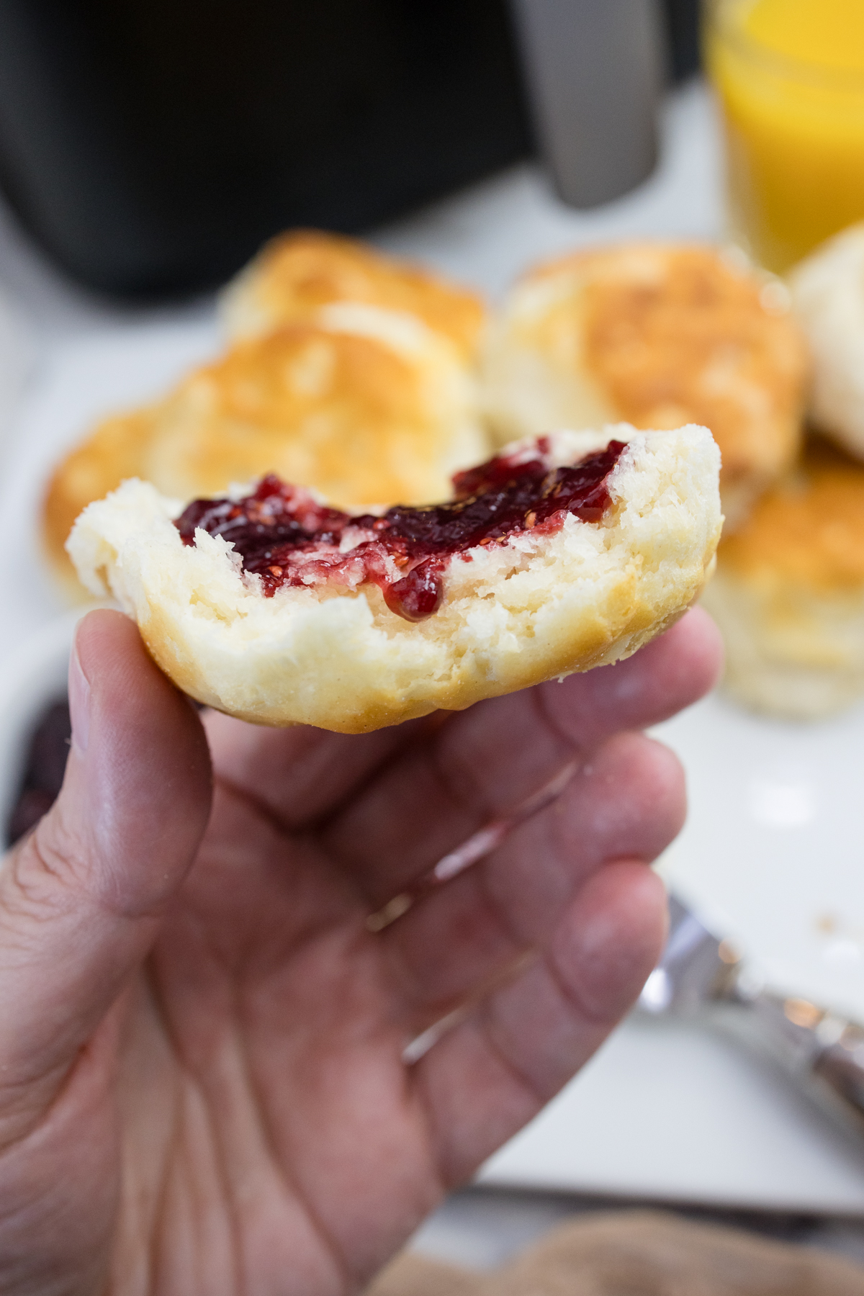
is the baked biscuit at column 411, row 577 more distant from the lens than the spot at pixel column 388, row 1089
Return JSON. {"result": false}
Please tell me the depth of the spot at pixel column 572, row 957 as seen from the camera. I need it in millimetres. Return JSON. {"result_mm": 220}
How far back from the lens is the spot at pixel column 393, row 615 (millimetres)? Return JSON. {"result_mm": 173}
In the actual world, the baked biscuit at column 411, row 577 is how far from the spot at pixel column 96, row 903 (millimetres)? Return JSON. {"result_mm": 50}
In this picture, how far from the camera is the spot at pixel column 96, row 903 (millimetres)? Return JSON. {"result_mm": 180}
